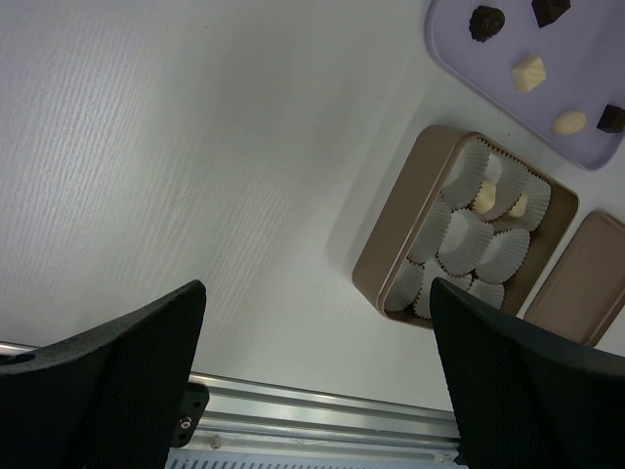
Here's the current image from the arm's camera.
> Along the image's horizontal axis, which side of the tan box seen at (433, 156) do the jaws fall on?
left
> Would you say the claw sits to the left of the tray seen at (580, 48)? Yes or no?
Yes
> Assuming the tray seen at (580, 48) stays put, should the tan box seen at (433, 156) be carried down or up in the picture to reach it?
up
